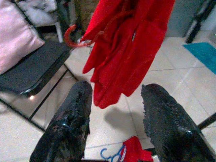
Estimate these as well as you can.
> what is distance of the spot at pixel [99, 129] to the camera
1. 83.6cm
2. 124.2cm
1
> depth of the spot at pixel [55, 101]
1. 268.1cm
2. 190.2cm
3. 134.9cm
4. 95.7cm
4
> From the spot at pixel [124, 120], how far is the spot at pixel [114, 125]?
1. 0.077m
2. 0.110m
1
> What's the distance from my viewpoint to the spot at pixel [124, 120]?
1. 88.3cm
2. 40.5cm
1
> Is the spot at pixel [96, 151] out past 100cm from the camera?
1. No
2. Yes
1
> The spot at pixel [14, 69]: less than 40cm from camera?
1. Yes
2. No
2
